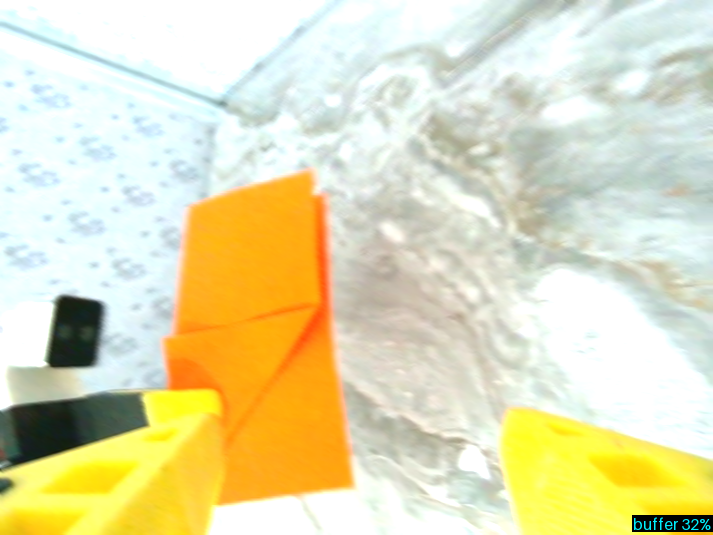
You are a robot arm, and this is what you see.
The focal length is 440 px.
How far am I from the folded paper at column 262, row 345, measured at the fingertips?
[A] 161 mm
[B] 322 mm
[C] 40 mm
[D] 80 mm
[A]

